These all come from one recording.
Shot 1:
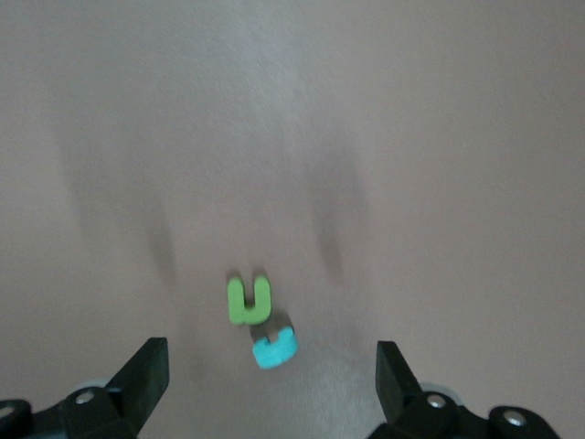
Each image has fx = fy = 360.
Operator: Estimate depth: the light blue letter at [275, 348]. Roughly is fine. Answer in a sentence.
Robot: The light blue letter at [275, 348] has a depth from the camera of 7 inches.
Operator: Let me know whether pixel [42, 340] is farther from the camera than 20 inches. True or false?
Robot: false
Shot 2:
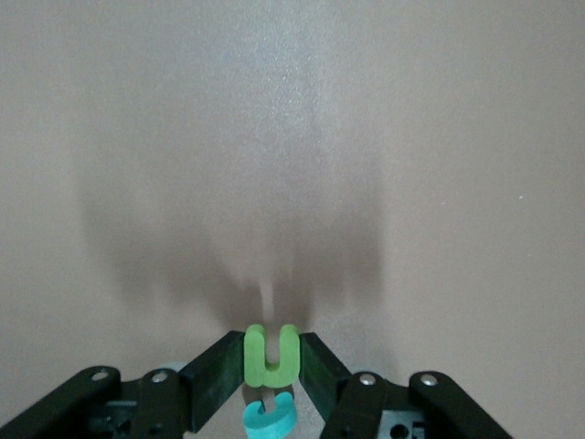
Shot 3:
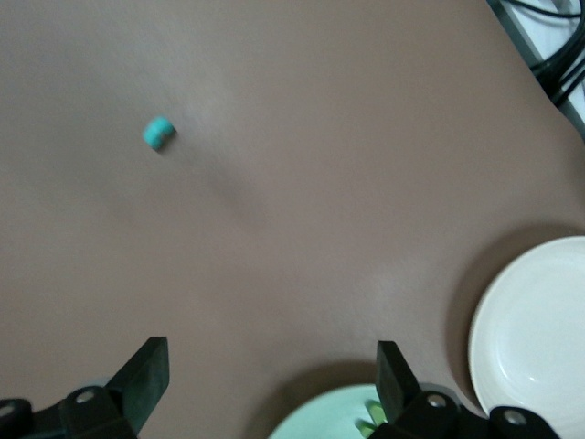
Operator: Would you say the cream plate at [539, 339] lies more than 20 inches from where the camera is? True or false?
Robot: false
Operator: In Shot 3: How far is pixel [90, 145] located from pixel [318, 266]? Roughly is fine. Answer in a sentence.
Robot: The estimated distance from pixel [318, 266] to pixel [90, 145] is 8 inches.
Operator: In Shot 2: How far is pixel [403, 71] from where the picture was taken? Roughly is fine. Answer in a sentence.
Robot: Measured from the camera, pixel [403, 71] is 6 inches away.
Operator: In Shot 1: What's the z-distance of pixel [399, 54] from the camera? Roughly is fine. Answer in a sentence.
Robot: Looking through the camera, pixel [399, 54] is about 8 inches away.
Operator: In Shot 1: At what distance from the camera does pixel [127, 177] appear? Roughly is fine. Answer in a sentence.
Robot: Relative to the camera, pixel [127, 177] sits at a depth of 8 inches.
